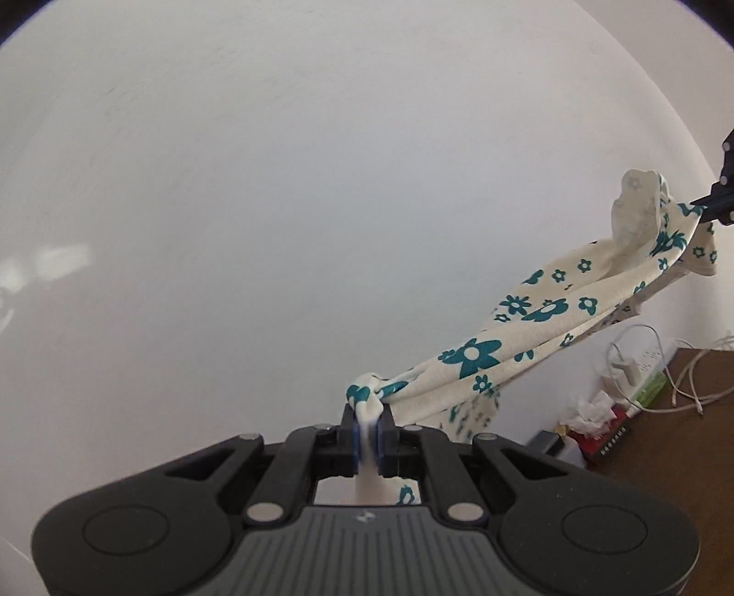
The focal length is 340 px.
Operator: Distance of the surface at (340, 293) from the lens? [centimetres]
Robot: 54.3
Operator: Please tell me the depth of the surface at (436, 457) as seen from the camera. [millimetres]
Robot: 85
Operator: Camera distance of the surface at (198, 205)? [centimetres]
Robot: 48.6
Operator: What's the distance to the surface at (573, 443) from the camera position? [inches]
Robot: 20.1
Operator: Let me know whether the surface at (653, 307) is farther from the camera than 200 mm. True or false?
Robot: True.
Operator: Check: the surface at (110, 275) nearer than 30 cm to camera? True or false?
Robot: False.
